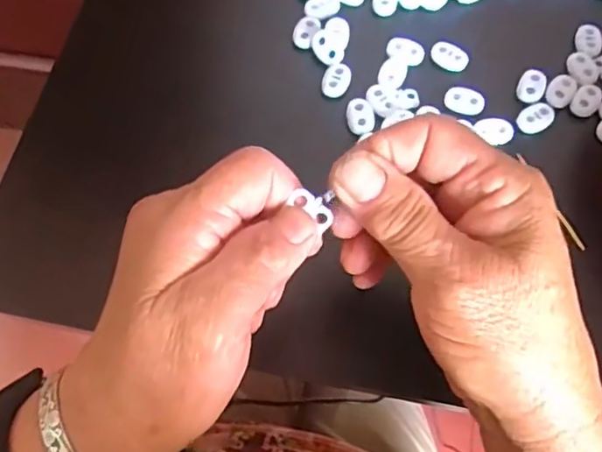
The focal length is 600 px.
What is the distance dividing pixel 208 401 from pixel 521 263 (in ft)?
0.363

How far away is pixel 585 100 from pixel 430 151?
18.6 cm

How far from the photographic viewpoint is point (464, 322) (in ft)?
0.647

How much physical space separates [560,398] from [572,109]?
0.685ft

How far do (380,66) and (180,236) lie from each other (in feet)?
0.698

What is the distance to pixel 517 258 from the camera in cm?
19.7

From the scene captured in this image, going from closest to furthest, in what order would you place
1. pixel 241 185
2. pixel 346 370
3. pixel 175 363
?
1. pixel 175 363
2. pixel 241 185
3. pixel 346 370

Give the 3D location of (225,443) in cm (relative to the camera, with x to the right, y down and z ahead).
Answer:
(-4.4, 12.6, 34.9)

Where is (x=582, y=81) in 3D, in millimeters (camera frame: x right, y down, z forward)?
(167, -85, 357)

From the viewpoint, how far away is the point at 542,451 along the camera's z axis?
0.208 meters

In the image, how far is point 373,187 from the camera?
20.7 cm

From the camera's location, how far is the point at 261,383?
0.467 meters

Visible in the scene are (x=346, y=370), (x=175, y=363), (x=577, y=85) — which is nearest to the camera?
(x=175, y=363)

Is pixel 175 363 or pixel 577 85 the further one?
pixel 577 85

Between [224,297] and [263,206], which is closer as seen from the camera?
[224,297]

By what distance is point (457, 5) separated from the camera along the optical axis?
1.254 feet

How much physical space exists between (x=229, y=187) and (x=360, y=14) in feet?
0.720

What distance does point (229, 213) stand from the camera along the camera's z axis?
0.203 m

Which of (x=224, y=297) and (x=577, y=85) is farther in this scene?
(x=577, y=85)

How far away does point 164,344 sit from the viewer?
0.601ft

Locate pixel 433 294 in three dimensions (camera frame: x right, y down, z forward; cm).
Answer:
(4.4, 2.3, 20.0)

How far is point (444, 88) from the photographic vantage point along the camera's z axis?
357 millimetres
